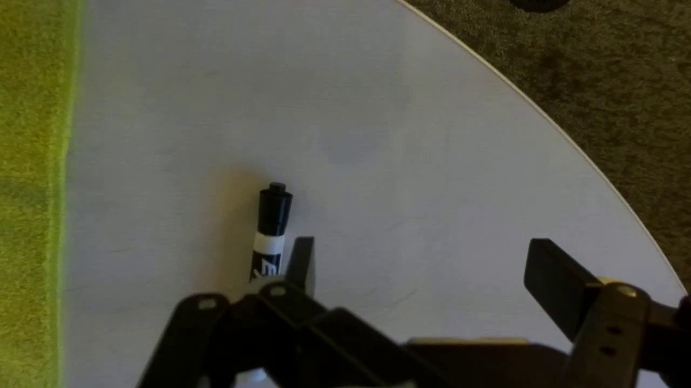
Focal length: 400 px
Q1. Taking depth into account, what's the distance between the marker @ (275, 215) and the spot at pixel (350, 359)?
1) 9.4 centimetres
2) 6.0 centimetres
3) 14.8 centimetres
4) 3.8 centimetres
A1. 3

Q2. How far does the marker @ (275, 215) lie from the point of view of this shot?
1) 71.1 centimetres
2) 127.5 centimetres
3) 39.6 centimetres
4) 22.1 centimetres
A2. 4

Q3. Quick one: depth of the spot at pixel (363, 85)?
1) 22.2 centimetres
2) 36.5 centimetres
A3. 1

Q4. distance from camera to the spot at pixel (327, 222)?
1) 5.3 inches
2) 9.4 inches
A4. 2

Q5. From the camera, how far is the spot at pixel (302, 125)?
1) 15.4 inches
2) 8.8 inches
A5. 2

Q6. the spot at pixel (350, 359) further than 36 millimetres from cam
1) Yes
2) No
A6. 1

